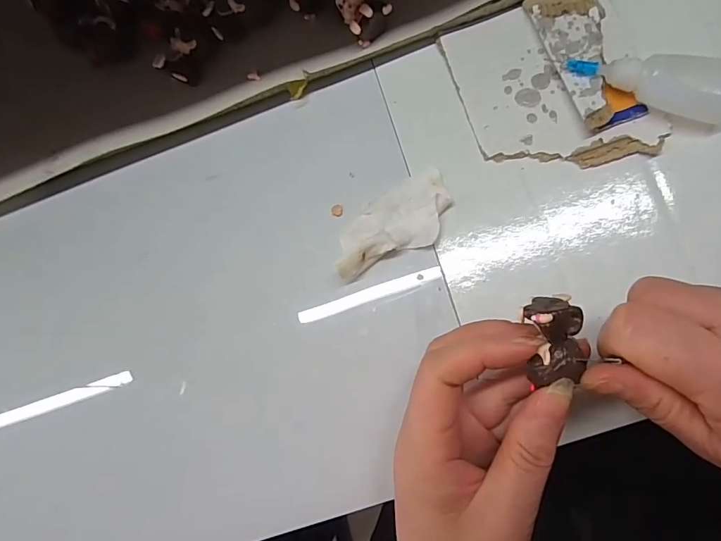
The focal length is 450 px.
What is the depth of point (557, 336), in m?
0.17
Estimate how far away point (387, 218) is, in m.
0.25
